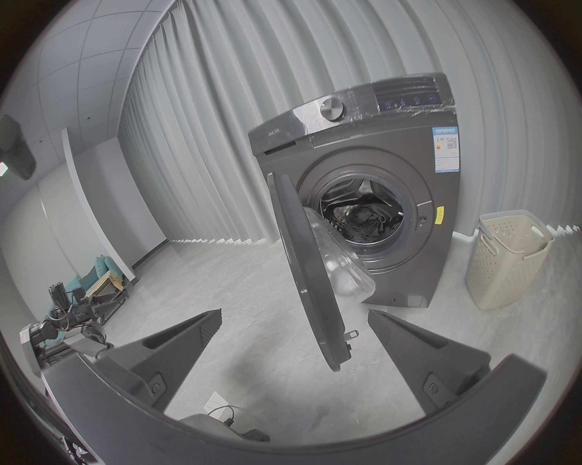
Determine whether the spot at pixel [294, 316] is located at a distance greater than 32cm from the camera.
Yep

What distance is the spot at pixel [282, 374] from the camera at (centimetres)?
51.9cm

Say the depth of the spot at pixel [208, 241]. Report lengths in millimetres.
2166mm

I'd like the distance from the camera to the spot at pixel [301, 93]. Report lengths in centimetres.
72.4cm

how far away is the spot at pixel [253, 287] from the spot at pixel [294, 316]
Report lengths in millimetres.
408mm

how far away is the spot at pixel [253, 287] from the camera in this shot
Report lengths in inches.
41.6in

